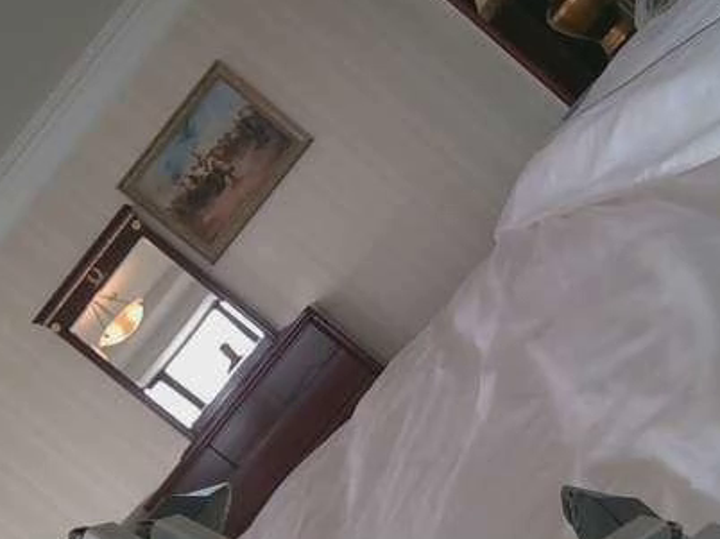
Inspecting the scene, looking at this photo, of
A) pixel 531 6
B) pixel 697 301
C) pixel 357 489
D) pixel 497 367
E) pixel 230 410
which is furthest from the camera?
pixel 531 6

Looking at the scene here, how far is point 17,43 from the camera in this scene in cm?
299.7

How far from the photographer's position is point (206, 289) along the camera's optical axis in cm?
351.1

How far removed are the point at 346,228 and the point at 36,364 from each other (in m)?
1.708

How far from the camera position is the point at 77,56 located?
3457mm

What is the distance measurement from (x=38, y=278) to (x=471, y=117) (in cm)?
230.8

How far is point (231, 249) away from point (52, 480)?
1.500m

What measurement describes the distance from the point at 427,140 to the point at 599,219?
2.778 meters

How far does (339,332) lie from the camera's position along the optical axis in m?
3.073

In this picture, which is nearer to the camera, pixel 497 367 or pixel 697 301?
pixel 697 301

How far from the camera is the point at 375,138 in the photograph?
3566 mm

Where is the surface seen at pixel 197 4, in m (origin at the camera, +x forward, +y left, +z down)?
(3.576, 0.793, -1.292)

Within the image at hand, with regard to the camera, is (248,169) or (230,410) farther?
(248,169)

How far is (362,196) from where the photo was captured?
3.559 meters

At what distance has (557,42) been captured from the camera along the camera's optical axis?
11.239 ft

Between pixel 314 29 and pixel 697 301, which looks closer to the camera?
pixel 697 301

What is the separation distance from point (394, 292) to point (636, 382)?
10.095 ft

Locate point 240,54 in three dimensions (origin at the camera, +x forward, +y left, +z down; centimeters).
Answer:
(357.1, 58.4, -105.0)

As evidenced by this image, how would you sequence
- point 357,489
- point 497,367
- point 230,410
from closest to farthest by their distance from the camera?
point 497,367
point 357,489
point 230,410

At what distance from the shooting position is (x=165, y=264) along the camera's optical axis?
11.514 ft

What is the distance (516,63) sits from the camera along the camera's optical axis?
140.63 inches

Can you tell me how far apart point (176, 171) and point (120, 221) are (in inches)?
14.49

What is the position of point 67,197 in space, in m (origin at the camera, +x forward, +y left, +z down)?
(3.540, 1.454, -0.351)
